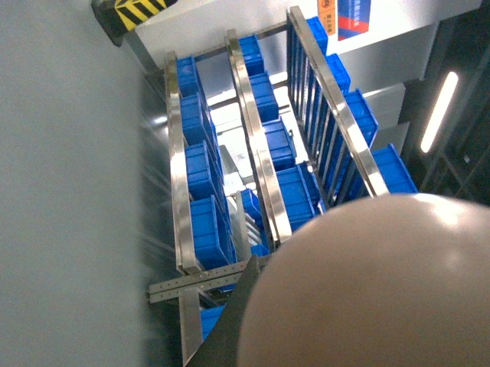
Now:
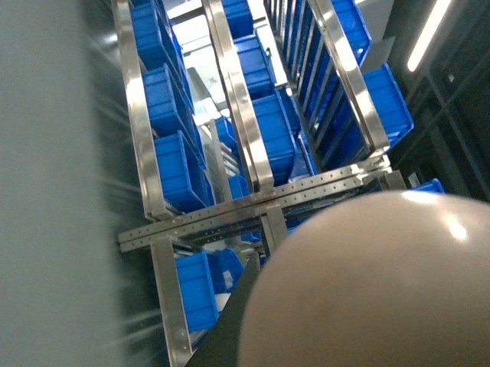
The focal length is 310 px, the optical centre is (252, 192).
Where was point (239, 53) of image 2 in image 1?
[266, 133]
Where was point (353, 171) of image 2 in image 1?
hidden
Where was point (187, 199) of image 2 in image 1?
[214, 256]
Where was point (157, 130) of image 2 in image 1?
[193, 194]
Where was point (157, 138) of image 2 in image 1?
[192, 200]
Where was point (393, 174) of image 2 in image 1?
hidden
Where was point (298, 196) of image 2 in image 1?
hidden
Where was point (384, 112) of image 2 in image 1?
[392, 184]
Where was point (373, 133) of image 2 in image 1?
hidden
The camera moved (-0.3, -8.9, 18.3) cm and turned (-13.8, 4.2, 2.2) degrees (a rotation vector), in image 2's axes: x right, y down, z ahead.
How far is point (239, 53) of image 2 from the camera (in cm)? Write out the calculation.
Same point in image 1: (266, 133)
Lens distortion: small
Corrected for the turn = (266, 133) rotated by (13.8, -4.2, -2.2) degrees = (239, 50)
Shift in y = 50 - 53 = -3 px, too small to triangulate
Depth by eye ≈ 159.7 cm
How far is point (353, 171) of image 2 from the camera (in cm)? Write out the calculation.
Same point in image 1: hidden, so can't triangulate
Depth by eye ≈ 146.4 cm
